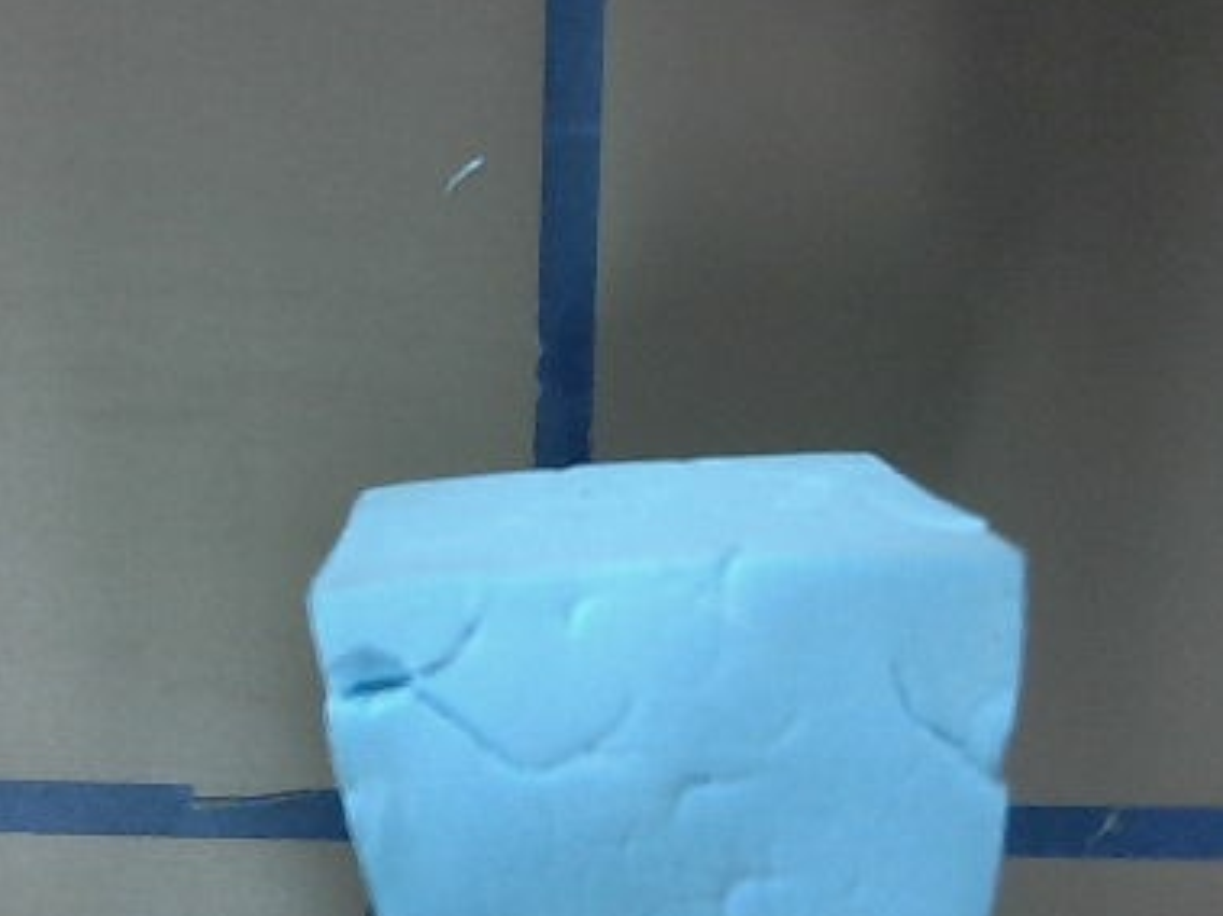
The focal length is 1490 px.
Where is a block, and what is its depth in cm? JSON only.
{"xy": [672, 714], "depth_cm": 13.1}
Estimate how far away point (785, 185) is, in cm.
26.2
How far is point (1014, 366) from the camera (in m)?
0.267
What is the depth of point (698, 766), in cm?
13.1
